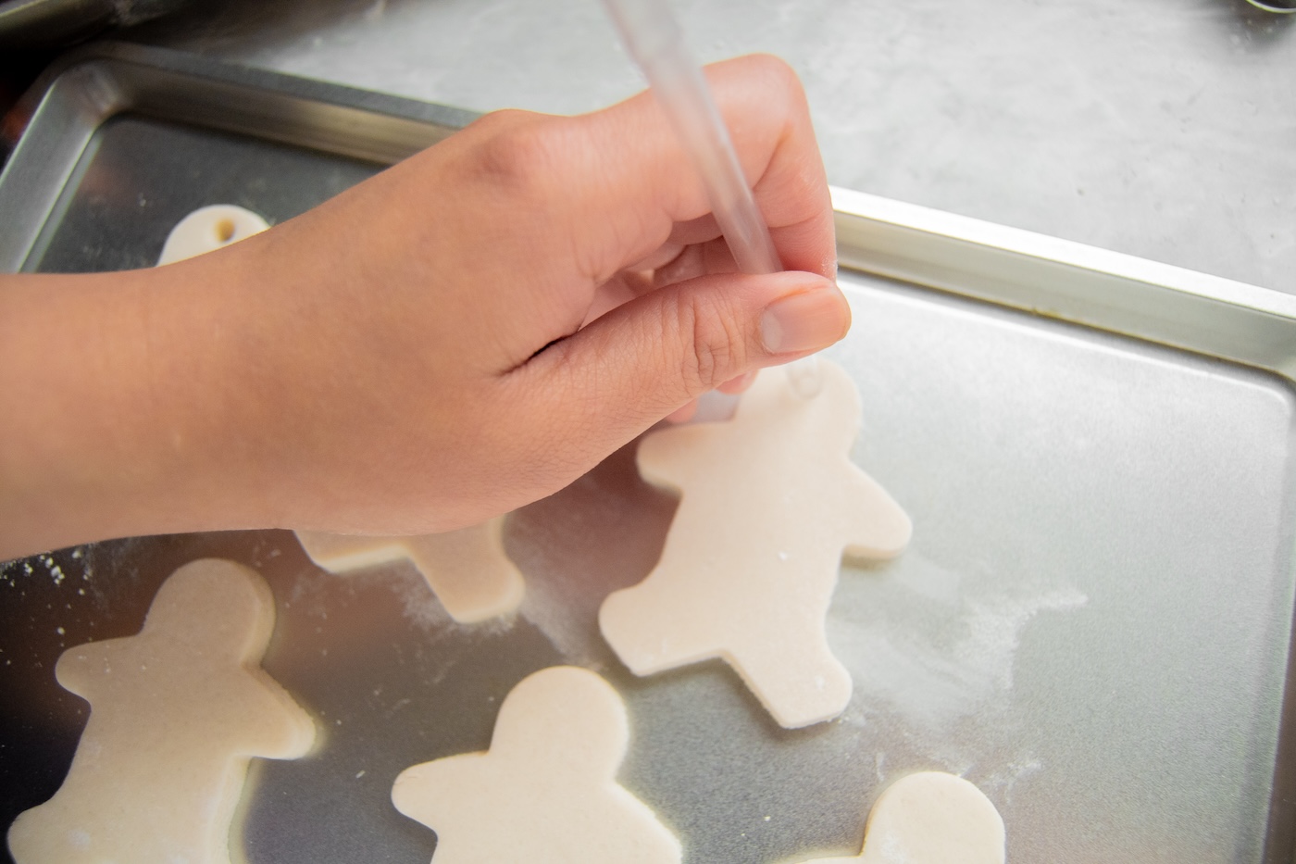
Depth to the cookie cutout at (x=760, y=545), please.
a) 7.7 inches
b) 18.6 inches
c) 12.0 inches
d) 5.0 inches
c
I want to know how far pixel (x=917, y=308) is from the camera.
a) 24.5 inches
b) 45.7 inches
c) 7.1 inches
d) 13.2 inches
d
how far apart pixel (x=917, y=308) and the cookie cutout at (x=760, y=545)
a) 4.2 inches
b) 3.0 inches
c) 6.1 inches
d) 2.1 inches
b
